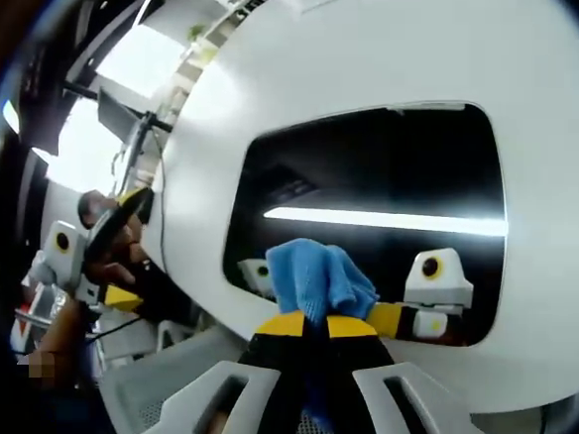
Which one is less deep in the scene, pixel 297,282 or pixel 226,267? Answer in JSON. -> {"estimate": "pixel 297,282"}
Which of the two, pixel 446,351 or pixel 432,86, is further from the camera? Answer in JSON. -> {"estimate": "pixel 432,86"}
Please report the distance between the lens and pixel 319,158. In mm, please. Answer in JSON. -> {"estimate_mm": 160}
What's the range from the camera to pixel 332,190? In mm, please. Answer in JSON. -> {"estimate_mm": 146}
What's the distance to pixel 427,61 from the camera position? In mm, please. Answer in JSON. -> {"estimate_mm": 117}
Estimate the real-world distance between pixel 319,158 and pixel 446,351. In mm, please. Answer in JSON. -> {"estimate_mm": 164}
